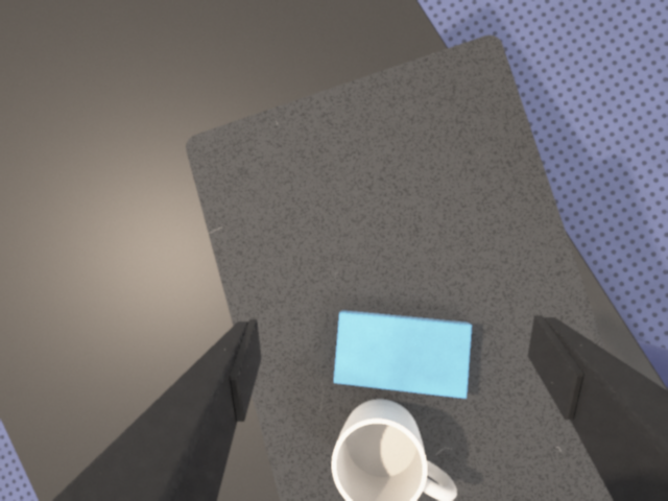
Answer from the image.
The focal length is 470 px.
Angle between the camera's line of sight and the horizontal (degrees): 82 deg
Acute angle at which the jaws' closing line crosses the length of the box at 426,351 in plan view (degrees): 6 deg
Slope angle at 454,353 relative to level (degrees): 0 deg
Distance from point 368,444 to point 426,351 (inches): 4 inches
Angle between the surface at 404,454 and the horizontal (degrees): 0 deg
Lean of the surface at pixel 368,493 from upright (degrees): 1 deg
